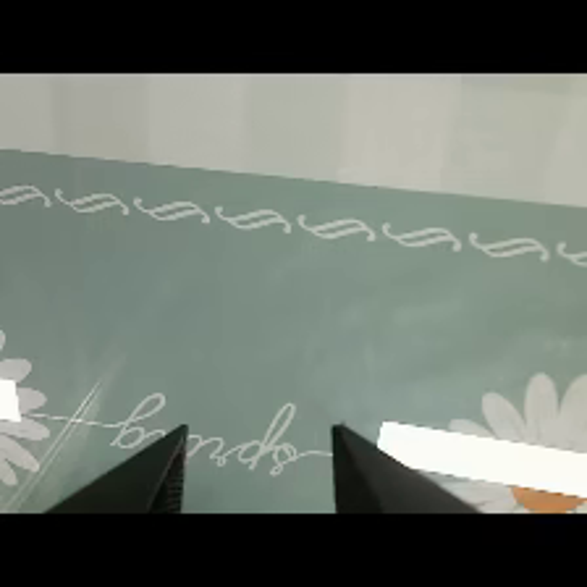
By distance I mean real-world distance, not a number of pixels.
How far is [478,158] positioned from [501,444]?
0.135 meters

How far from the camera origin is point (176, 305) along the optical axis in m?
0.275

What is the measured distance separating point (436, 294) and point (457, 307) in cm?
1.1

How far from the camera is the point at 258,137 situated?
237mm

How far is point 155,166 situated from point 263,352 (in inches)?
3.76

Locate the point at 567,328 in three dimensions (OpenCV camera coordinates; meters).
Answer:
(0.131, 0.001, 0.252)

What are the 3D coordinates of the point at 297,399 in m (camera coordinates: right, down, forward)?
(0.020, 0.035, 0.288)

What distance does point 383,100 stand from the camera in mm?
224

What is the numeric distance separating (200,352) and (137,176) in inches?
3.35

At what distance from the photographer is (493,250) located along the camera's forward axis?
0.242 m

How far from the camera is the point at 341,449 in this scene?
0.180 m

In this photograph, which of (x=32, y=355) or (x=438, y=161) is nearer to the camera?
(x=438, y=161)

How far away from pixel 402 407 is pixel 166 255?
13.0 cm

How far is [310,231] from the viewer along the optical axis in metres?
0.251

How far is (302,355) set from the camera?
0.277m

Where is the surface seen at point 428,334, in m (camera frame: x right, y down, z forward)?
(0.076, 0.003, 0.263)

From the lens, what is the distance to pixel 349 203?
9.57 inches

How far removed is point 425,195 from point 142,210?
117mm

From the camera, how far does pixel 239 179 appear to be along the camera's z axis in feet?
0.807
